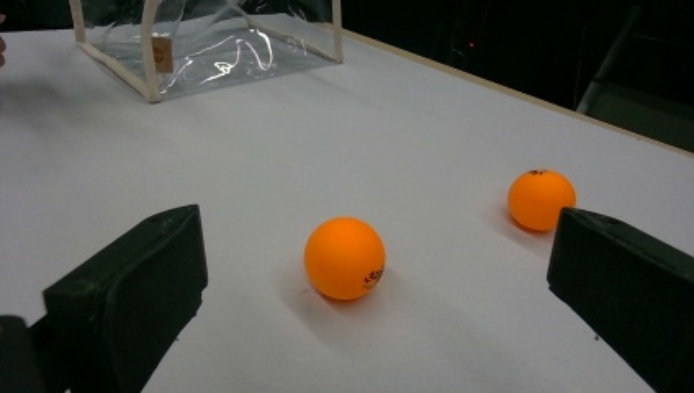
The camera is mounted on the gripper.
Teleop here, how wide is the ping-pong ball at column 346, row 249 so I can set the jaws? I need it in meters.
0.038 meters
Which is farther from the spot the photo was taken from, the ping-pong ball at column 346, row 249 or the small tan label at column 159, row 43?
The small tan label
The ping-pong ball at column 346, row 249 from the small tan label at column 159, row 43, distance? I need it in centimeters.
29.1 centimeters
